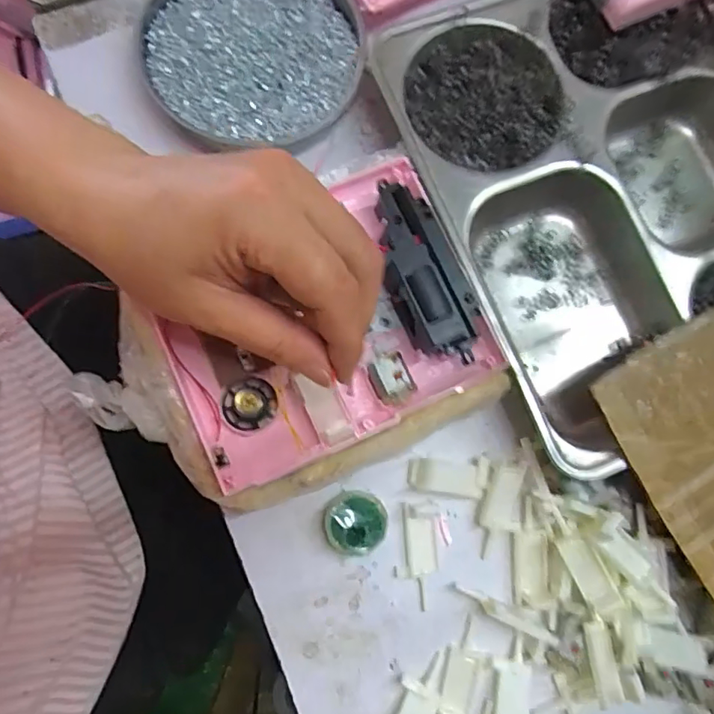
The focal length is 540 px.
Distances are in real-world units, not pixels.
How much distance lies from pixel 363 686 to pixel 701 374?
24.7cm

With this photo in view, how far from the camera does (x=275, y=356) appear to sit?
21.2 centimetres

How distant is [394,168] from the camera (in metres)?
0.300

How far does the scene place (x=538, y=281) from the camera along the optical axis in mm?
336

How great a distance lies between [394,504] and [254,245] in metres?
0.187

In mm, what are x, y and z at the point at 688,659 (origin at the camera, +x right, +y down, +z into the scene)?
(176, 160, 284)

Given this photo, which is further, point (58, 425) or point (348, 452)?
point (58, 425)

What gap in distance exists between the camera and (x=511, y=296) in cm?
33.5

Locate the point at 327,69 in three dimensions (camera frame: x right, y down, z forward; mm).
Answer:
(-19, -181, 337)

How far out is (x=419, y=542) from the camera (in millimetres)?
301

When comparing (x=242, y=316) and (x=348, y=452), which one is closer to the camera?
(x=242, y=316)

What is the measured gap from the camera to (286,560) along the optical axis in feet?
0.985

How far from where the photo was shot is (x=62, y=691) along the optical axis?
1.015 feet

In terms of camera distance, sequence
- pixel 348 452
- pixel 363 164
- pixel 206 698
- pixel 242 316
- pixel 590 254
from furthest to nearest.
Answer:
pixel 206 698 → pixel 590 254 → pixel 363 164 → pixel 348 452 → pixel 242 316

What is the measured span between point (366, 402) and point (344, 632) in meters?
0.127

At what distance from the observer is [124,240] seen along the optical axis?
0.198 metres

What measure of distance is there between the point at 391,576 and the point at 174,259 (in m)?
0.212

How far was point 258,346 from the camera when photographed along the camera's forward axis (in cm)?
21.0

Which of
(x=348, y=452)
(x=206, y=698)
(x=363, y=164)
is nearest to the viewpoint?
(x=348, y=452)

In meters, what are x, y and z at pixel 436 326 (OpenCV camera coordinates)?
(0.039, -0.015, 0.263)

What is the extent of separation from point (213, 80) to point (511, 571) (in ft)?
1.121

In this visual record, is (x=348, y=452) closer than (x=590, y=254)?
Yes

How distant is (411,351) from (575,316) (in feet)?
0.387
